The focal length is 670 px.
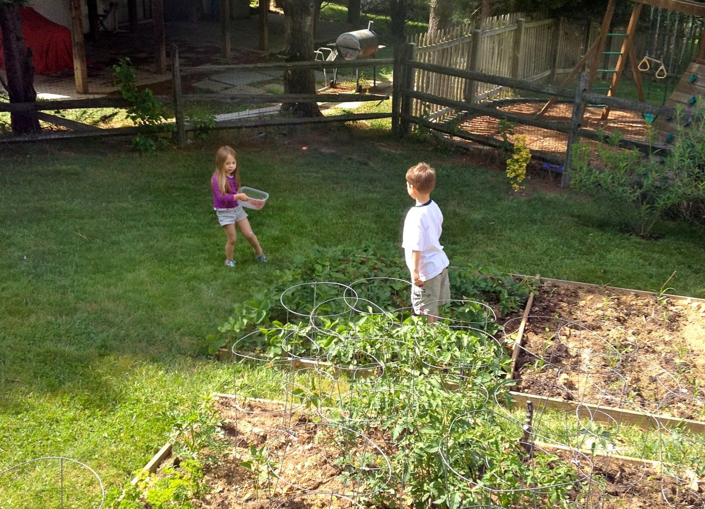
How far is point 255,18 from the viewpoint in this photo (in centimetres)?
2358

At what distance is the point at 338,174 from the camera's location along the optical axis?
29.5 ft

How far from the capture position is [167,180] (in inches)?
328

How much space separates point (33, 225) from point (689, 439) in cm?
604

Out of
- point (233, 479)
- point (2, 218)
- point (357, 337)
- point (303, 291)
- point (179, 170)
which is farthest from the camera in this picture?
point (179, 170)

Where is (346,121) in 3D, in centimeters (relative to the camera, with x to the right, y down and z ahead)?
(-11, -222, 1123)

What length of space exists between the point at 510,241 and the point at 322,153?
393cm

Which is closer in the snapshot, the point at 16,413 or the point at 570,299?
the point at 16,413

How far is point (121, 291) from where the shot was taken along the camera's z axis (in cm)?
552

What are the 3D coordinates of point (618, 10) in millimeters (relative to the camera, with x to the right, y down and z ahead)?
(6461, -5946, 16359)

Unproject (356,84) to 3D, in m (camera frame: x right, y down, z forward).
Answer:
(0.09, -3.87, 15.30)

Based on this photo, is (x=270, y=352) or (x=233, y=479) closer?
(x=233, y=479)

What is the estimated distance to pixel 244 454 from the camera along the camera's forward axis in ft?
12.0

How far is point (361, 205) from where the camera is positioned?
7.81 meters

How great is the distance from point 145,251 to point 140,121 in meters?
4.04

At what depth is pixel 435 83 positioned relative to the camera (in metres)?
11.1

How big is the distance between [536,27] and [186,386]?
1387 cm

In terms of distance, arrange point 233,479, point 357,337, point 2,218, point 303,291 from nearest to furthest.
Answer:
point 233,479
point 357,337
point 303,291
point 2,218

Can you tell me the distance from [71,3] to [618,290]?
10648 millimetres

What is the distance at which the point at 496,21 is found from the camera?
1331 cm

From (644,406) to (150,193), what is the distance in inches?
229

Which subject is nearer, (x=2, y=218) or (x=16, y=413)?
(x=16, y=413)

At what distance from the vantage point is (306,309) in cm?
499
